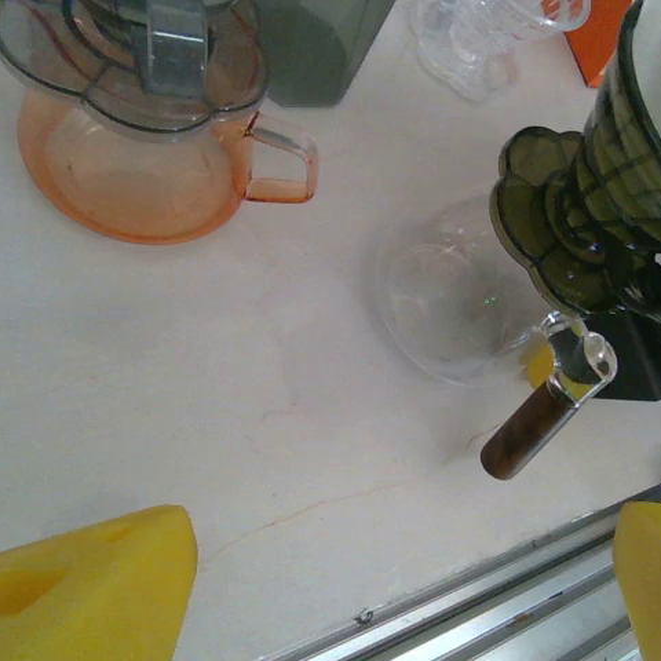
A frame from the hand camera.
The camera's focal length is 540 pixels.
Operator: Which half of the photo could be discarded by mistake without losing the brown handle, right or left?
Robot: left
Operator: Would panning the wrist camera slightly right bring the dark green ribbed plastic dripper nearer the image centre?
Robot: yes
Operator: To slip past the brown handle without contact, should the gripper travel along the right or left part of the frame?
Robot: left
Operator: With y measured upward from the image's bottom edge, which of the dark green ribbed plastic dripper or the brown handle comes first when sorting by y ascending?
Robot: the brown handle
